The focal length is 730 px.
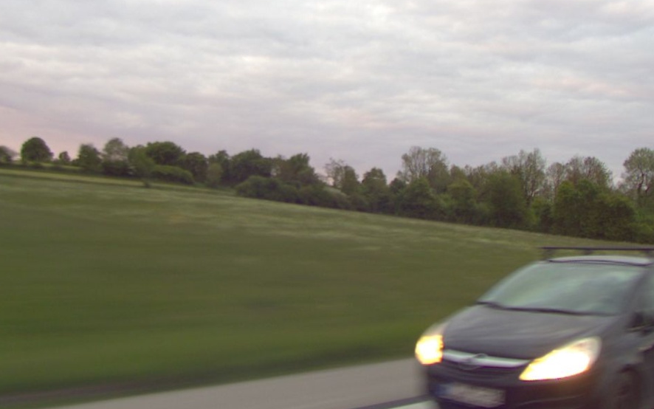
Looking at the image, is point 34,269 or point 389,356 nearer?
point 389,356

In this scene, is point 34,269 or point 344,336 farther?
point 34,269

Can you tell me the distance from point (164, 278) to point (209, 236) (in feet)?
65.0

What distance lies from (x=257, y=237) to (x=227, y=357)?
1283 inches

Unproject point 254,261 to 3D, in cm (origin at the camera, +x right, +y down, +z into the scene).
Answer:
(-268, 203, 2675)

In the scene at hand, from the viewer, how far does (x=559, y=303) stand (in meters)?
6.54

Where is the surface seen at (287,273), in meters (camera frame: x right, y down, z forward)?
(-1.38, 2.27, 24.90)

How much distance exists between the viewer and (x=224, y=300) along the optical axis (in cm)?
1733

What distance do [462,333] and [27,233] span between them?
82.0 feet

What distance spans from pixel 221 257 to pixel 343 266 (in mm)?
4800

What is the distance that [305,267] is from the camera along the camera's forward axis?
27.5 meters

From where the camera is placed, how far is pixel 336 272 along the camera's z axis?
27020 mm

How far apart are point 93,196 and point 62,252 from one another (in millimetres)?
49205

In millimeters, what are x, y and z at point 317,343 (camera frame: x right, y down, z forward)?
(-137, 1854, 10032)

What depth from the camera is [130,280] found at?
19112mm

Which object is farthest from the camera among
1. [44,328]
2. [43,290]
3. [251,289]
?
[251,289]

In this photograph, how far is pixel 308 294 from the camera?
19541 mm

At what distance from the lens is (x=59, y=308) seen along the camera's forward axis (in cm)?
1414

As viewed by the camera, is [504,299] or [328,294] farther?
[328,294]

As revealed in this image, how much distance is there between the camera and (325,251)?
35677 mm

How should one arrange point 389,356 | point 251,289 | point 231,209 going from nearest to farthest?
point 389,356 < point 251,289 < point 231,209

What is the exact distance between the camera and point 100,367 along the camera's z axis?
25.9ft

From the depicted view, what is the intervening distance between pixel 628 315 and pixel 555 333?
26.5 inches
